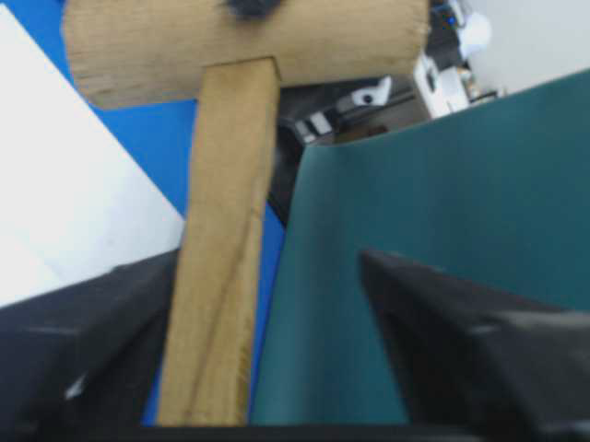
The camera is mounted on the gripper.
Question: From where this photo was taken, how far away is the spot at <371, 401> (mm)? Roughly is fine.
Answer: 480 mm

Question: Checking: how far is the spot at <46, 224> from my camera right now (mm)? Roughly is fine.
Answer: 389 mm

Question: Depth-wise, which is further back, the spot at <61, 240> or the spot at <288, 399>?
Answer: the spot at <288, 399>

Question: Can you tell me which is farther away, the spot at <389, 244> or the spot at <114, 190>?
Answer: the spot at <389, 244>

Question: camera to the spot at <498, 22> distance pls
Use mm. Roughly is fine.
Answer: 1626 mm

